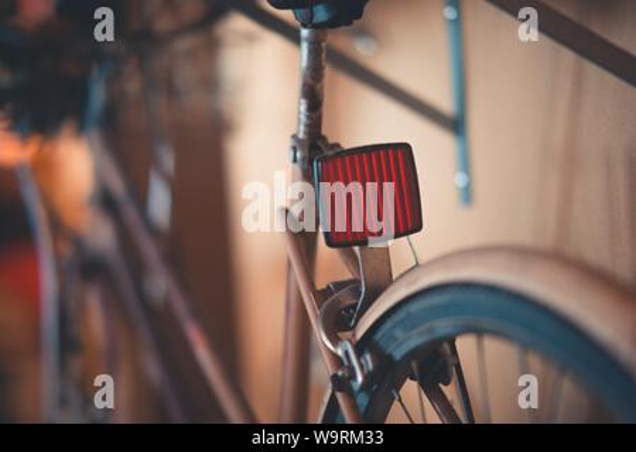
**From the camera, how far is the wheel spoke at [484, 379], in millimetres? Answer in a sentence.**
The wheel spoke at [484, 379] has a depth from the camera of 849 mm.

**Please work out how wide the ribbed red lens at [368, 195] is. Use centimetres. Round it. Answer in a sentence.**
The real-world width of the ribbed red lens at [368, 195] is close to 8 cm.

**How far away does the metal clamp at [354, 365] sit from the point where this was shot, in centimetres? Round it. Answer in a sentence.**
From the lens, the metal clamp at [354, 365] is about 85 cm away.

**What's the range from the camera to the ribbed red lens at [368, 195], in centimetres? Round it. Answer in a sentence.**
In camera coordinates, the ribbed red lens at [368, 195] has a depth of 85 cm.

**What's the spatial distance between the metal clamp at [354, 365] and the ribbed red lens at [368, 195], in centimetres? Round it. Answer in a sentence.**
In the real scene, the metal clamp at [354, 365] and the ribbed red lens at [368, 195] are separated by 14 cm, point to point.

